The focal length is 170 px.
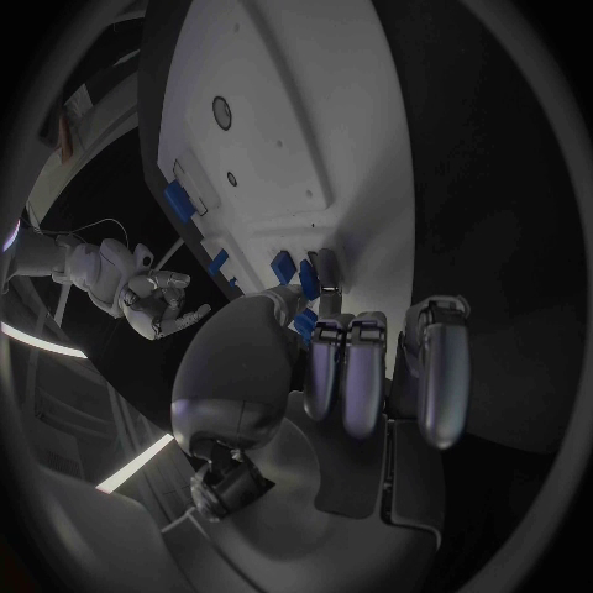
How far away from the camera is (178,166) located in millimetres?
141

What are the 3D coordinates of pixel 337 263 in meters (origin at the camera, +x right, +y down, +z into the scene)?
(0.029, -0.021, 0.124)

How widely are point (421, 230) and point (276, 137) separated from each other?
95 millimetres

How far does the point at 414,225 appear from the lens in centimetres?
7.7

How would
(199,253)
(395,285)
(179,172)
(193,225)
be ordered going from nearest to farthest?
1. (395,285)
2. (179,172)
3. (193,225)
4. (199,253)

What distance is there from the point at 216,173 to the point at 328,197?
130 millimetres

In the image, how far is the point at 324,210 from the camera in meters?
0.110

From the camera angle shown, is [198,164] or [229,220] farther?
[229,220]

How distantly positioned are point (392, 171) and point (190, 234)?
50.7 cm

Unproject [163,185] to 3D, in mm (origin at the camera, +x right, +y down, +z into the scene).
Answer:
(-349, -230, 306)

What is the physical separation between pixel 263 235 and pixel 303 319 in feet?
0.364

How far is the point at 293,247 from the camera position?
0.146 meters

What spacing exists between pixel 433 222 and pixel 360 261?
5.8 centimetres

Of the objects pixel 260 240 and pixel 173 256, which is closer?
pixel 260 240

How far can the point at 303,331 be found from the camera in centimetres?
24.9

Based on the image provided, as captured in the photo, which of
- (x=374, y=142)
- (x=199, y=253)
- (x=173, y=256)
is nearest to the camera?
(x=374, y=142)

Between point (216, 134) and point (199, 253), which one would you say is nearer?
point (216, 134)

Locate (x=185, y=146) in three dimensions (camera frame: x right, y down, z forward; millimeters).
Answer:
(-138, -147, 142)

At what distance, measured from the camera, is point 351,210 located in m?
0.097

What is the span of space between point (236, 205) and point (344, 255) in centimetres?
11.5

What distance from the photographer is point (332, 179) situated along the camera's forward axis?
0.090 m

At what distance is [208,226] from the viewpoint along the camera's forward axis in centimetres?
26.5

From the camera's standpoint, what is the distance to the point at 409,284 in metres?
0.104
